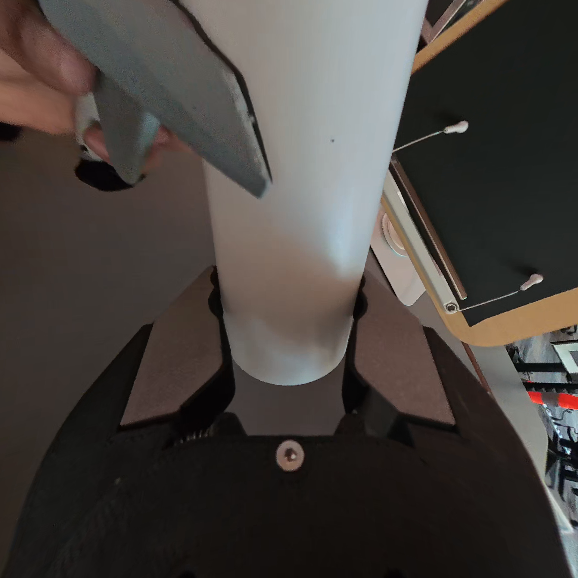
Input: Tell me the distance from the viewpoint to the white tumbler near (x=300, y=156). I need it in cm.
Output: 6.5
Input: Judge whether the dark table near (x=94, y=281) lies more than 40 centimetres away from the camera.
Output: No
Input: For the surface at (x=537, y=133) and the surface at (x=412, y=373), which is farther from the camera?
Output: surface at (x=537, y=133)
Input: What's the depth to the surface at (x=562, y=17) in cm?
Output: 21.9
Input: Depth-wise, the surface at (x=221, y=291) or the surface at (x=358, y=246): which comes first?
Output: surface at (x=358, y=246)
